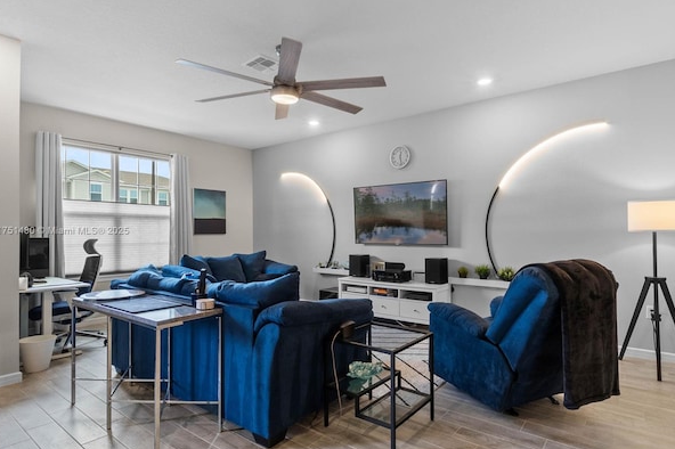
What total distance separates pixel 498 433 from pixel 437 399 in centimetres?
56

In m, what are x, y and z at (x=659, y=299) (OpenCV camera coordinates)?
(3.11, 0.72, 3.56)

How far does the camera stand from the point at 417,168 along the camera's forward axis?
522 cm

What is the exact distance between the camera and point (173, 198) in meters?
6.09

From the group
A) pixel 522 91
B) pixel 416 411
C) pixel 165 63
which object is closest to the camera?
pixel 416 411

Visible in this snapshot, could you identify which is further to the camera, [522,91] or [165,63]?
[522,91]

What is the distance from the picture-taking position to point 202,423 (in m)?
2.50

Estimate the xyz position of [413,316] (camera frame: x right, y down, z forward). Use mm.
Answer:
(966, 1168, 4762)

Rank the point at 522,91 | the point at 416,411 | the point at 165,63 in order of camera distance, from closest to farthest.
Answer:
the point at 416,411, the point at 165,63, the point at 522,91

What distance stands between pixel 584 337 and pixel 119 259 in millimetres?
5744

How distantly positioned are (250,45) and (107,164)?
343cm

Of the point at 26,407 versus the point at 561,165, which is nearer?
the point at 26,407

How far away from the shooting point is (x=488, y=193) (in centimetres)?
461

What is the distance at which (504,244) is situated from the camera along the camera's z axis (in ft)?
14.7

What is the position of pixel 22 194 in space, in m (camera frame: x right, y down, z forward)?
(-3.79, -0.36, 4.67)

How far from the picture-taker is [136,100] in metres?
4.67

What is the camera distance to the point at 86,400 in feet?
9.37

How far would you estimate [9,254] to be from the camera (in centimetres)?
325

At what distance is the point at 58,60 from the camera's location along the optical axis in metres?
3.65

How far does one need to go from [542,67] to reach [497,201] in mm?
1515

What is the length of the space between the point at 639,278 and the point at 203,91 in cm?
499

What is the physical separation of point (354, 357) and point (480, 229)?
2.65 meters
